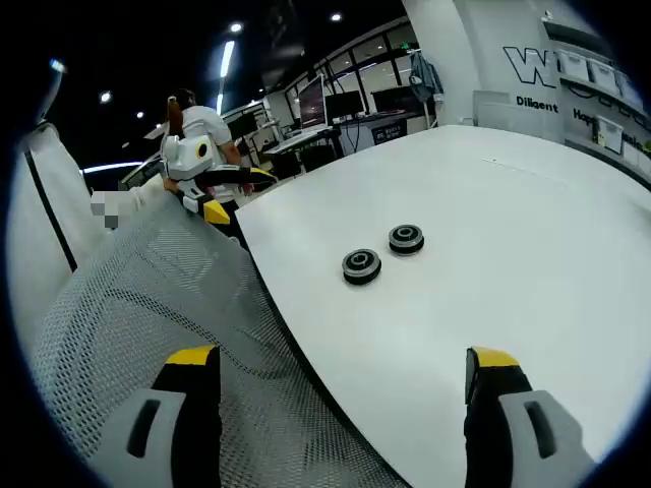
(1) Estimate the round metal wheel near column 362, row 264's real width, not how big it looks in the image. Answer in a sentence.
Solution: The width of the round metal wheel near column 362, row 264 is 4.3cm.
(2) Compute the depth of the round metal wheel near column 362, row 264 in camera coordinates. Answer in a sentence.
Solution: In camera coordinates, the round metal wheel near column 362, row 264 has a depth of 23.4cm.
